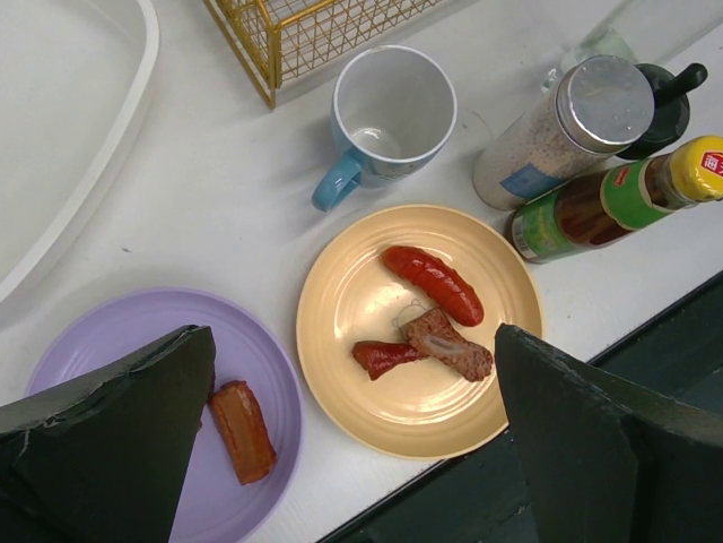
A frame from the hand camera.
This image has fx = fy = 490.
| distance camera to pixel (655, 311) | 0.445 m |
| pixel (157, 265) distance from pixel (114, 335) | 0.062 m |
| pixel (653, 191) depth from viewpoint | 0.273 m |
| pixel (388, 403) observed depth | 0.388 m |
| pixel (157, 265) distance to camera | 0.386 m |
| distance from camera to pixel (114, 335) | 0.365 m |
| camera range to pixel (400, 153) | 0.410 m |
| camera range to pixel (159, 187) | 0.393 m |
